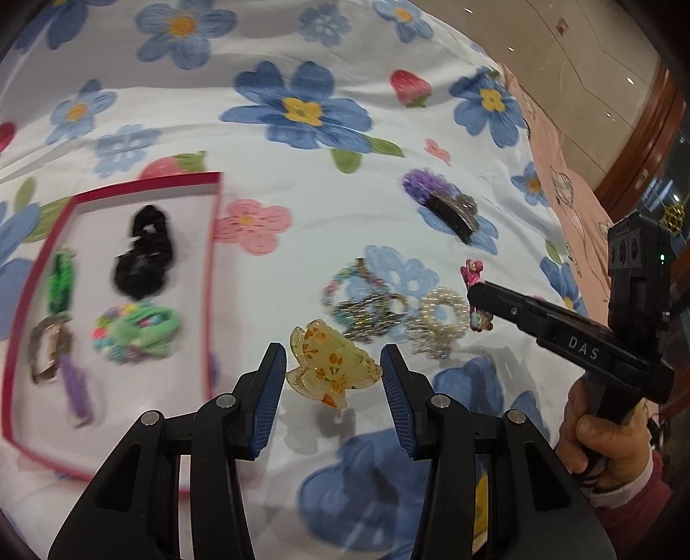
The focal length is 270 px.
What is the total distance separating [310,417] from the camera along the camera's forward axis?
162mm

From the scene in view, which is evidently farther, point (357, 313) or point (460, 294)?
point (460, 294)

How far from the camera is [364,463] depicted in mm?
127

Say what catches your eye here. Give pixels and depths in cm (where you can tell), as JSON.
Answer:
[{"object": "purple-strapped watch", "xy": [75, 390]}, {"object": "pearl ring-shaped band", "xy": [444, 312]}, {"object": "floral bedsheet", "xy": [301, 180], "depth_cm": 30.8}]

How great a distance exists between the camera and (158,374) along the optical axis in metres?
0.150

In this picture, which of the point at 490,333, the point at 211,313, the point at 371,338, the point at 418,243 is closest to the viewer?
the point at 211,313

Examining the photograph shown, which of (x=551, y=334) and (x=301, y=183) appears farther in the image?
(x=301, y=183)

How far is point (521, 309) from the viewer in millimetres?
145

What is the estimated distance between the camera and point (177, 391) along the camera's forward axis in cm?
14.8

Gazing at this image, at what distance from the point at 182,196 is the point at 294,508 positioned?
0.307 meters

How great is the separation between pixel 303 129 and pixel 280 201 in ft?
0.609

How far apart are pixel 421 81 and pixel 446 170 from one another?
247mm

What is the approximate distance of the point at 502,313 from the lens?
160 millimetres

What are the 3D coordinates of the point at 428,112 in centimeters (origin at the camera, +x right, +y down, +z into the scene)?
(23.4, -41.7, 52.0)

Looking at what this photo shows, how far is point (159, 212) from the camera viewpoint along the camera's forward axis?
20.0cm

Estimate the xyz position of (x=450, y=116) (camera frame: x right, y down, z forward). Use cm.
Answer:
(29.3, -41.9, 52.1)

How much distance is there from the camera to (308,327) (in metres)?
0.118

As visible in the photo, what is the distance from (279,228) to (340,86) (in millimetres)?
404
